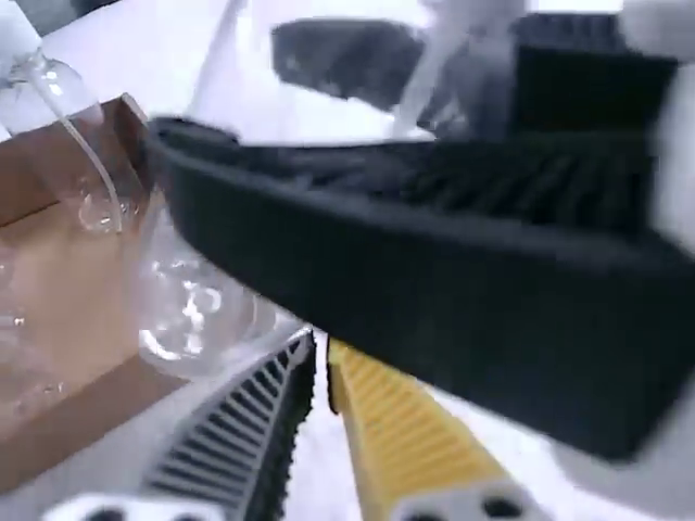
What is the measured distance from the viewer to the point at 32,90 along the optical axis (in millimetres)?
209

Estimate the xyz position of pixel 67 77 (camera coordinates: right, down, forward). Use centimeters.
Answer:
(-12.8, -8.4, 22.3)

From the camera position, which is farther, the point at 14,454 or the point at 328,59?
the point at 14,454

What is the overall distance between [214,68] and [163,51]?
0.048 meters

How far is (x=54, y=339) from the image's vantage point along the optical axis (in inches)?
9.62

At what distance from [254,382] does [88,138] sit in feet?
0.621

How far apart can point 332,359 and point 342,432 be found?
0.359ft

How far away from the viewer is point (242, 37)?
38.8 cm

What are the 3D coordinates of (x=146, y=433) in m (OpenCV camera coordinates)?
(-0.090, 0.076, 0.219)

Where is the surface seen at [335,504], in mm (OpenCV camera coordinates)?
(-6, 100, 203)

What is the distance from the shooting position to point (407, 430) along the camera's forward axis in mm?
97

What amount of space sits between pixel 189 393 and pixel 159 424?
18 millimetres

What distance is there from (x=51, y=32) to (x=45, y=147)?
0.232 metres

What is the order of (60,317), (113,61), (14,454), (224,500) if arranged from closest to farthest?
(224,500)
(14,454)
(60,317)
(113,61)

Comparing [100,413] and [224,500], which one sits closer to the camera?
[224,500]

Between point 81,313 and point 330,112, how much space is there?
20.0 centimetres

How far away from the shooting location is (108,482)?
20.8cm

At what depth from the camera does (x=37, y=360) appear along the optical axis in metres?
0.237

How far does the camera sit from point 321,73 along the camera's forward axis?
90 millimetres

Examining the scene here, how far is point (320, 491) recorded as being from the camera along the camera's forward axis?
0.675ft

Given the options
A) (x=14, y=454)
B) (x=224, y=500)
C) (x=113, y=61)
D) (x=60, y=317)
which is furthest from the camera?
(x=113, y=61)

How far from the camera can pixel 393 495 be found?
8.0 centimetres

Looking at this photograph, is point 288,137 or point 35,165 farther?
point 288,137
